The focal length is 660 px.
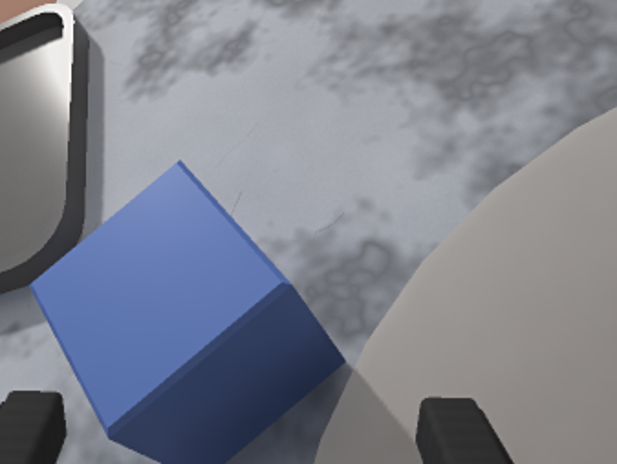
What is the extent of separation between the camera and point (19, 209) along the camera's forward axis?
8.41 inches

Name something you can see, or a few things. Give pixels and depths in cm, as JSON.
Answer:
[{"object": "block", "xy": [182, 329], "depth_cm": 12.3}]

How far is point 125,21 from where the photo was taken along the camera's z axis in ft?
0.830

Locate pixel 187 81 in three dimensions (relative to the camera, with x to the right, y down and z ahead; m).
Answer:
(-0.042, -0.051, 0.224)

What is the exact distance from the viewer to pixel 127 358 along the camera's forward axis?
0.123m

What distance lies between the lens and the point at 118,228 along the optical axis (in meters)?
0.140

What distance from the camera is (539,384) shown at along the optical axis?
0.133 metres

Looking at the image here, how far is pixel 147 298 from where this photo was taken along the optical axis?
0.423ft

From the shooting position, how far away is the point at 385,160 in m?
0.184

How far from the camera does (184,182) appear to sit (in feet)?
0.464

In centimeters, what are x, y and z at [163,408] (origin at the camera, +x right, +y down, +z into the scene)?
(-2.7, 3.3, 12.2)
